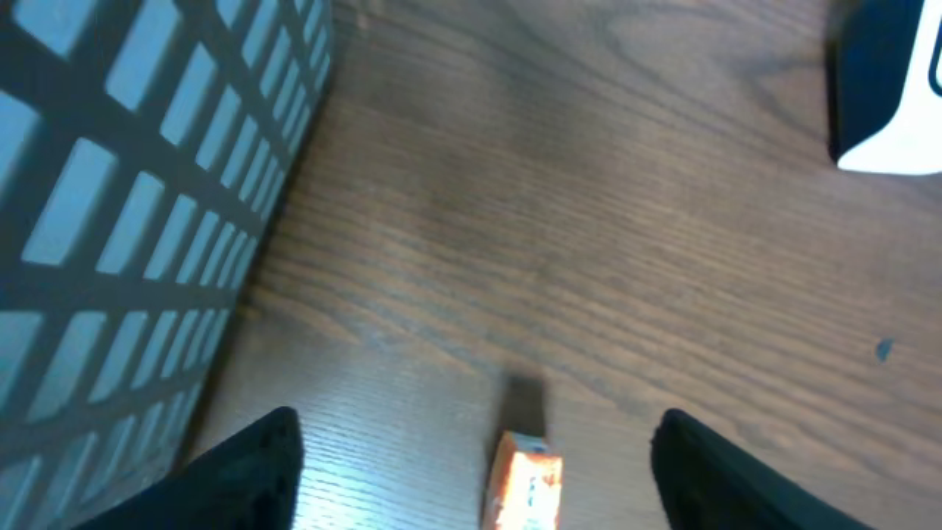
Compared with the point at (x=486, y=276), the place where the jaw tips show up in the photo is lower.
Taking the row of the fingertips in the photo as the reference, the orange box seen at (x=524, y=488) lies below it.
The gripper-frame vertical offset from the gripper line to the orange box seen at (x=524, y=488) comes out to 0.126 m down.
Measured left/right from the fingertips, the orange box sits 0.025 m right.
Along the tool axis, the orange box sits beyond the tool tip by 0.090 m.
